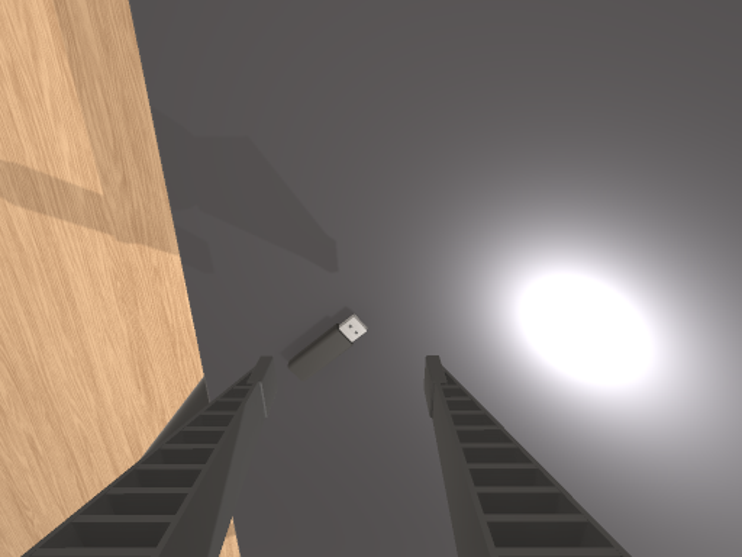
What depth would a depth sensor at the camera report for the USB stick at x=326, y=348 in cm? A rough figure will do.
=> Maybe 20 cm.
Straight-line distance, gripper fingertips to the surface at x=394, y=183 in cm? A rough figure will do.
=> roughly 10 cm
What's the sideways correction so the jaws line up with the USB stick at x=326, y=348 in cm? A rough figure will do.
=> Looks like 2 cm to the left.
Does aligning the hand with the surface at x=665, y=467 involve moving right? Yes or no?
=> Yes
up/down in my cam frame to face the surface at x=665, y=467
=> The answer is down.
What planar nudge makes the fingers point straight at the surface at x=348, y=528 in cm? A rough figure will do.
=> Translate 1 cm to the left and 19 cm down.
